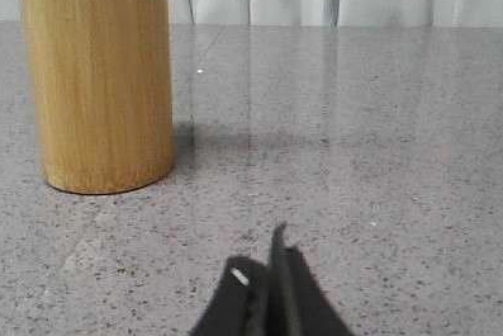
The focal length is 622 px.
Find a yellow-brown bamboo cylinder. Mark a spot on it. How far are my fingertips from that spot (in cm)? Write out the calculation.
Where the fingertips would meet: at (271, 301), depth: about 11.7 cm
Yellow-brown bamboo cylinder: at (95, 67), depth: about 33.1 cm
Ahead = object depth - fingertip depth = 33.1 - 11.7 = 21.4 cm
Right of the fingertips: about -8.7 cm
Down from the fingertips: about -6.5 cm
Straight-line distance = sqrt(ahead^2 + right^2 + down^2) = sqrt(21.4^2 + (-8.7)^2 + (-6.5)^2) = 24.0 cm
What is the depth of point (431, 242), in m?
0.309
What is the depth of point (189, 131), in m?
0.450
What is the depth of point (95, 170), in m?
0.352
